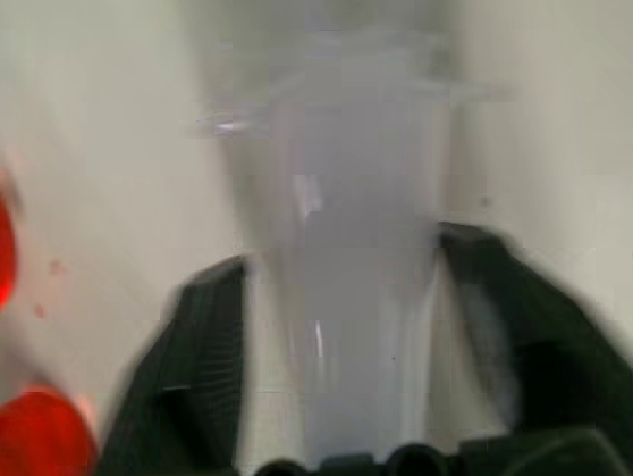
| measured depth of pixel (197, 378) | 6.8 centimetres |
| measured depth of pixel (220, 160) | 13.7 centimetres |
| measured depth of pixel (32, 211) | 18.4 centimetres |
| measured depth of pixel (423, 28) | 10.8 centimetres |
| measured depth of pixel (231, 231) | 14.0 centimetres |
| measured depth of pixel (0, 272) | 19.5 centimetres |
